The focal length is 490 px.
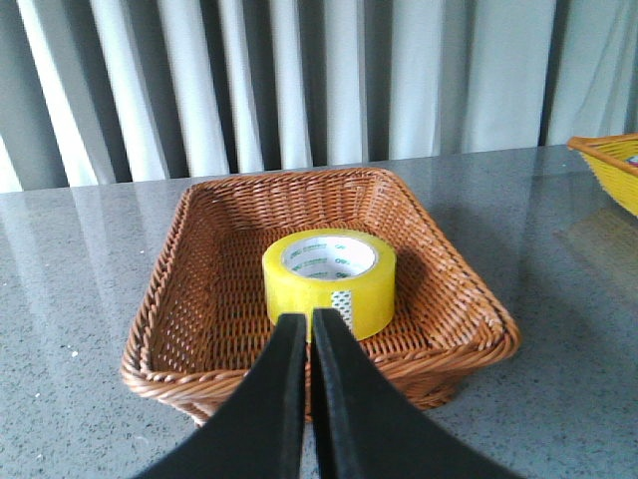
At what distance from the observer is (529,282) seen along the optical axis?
468 millimetres

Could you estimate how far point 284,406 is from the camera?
0.237 ft

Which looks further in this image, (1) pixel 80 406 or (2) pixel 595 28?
(2) pixel 595 28

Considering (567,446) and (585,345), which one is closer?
(567,446)

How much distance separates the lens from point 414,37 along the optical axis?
736mm

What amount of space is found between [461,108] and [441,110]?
0.159ft

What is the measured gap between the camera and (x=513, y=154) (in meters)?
0.80

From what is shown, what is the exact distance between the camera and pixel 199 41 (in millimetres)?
718

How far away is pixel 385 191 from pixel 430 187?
171mm

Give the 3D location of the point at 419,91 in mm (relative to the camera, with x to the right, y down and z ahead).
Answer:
(157, -198, 772)

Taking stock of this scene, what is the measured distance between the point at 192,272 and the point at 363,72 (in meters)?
0.46

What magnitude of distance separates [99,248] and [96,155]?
0.24 metres

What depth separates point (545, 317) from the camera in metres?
0.42

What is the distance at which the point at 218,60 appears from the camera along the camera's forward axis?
2.457 feet

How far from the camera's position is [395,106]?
791 mm

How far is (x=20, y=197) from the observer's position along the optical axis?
737 mm

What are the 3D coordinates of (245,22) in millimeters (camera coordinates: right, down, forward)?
(-108, -284, 718)

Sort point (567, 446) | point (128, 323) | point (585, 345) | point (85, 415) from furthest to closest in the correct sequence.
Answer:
point (128, 323), point (585, 345), point (85, 415), point (567, 446)

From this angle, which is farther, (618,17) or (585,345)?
(618,17)

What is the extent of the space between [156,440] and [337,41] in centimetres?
59.5

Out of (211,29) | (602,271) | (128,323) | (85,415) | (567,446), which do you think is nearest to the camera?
(567,446)

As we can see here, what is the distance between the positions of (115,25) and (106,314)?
436 mm

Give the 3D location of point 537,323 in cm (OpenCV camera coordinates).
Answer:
(18.2, 8.9, 41.2)
